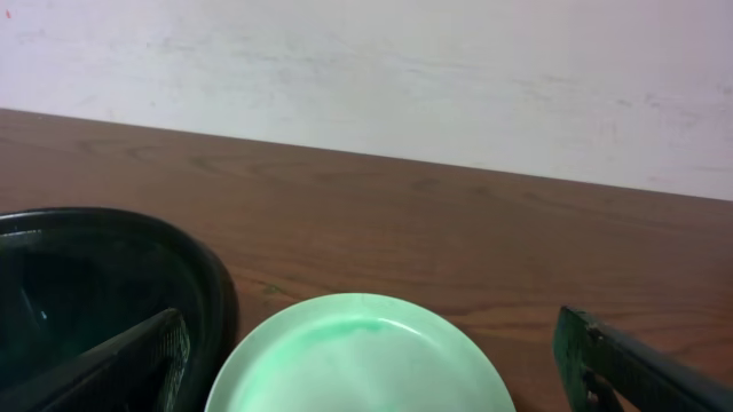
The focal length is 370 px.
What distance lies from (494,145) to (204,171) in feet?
1.441

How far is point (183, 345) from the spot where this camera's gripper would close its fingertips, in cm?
4.6

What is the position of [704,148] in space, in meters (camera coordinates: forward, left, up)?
(0.540, -0.502, 0.083)

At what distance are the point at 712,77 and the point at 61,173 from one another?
88.5 centimetres

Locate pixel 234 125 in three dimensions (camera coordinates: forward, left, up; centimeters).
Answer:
(62.9, 21.9, 13.4)

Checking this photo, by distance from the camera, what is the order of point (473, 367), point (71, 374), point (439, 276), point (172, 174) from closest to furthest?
point (71, 374) < point (473, 367) < point (439, 276) < point (172, 174)

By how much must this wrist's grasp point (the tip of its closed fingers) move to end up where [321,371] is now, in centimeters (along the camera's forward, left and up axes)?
(17.2, 3.0, -8.5)

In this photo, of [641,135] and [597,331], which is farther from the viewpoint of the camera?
[641,135]

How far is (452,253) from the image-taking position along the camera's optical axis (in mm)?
409

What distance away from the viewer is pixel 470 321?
32.6 centimetres

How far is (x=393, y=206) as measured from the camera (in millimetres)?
486

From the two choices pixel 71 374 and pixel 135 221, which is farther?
pixel 135 221

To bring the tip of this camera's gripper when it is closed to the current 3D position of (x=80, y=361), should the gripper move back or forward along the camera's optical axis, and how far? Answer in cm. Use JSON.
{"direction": "back", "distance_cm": 2.8}

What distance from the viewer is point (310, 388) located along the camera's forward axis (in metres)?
0.256

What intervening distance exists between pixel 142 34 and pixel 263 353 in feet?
1.827

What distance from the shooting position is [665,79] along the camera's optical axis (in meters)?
0.505

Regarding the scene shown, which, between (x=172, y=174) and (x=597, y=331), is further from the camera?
(x=172, y=174)

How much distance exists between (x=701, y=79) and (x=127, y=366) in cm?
69.2

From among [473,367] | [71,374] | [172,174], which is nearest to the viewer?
[71,374]

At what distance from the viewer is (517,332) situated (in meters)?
0.319

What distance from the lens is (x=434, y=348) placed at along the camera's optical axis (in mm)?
283

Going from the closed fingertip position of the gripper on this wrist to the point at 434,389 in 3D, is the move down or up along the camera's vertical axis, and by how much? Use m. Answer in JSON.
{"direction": "down", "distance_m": 0.095}

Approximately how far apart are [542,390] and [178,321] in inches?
10.86

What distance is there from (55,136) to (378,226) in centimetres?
55.3

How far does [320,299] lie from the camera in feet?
0.970

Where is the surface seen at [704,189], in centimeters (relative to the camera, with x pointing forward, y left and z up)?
(56.9, -52.8, 2.3)

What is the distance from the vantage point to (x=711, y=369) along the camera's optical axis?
30.0 cm
